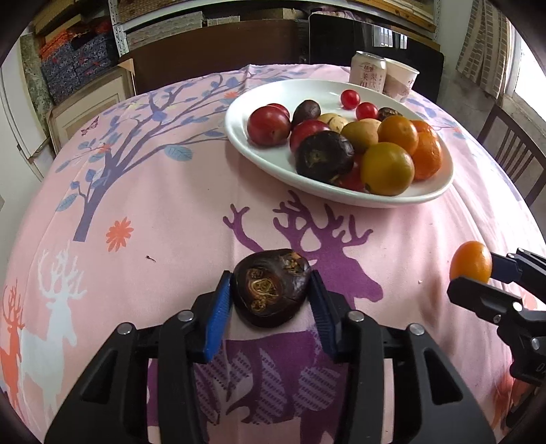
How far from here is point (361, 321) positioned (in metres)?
0.072

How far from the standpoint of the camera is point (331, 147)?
124 mm

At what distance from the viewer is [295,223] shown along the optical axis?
152 mm

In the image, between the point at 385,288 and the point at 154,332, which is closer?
the point at 154,332

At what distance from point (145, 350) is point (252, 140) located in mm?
184

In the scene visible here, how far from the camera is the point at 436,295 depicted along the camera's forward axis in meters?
0.113

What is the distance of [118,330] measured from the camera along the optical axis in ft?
0.201

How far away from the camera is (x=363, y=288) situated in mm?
123

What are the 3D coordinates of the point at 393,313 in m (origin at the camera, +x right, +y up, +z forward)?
(0.080, -0.058, 0.111)

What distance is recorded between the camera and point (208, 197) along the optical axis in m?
0.168

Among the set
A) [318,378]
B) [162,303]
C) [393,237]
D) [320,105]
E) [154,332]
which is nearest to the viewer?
[154,332]

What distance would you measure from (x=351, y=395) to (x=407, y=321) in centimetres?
9.6

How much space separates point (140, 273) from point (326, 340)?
13.0 cm

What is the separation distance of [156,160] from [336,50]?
1026 millimetres

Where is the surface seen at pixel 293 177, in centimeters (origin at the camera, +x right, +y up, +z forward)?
(1.5, 3.0, 13.0)

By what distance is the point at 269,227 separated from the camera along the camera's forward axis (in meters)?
0.150

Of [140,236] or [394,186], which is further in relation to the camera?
[140,236]
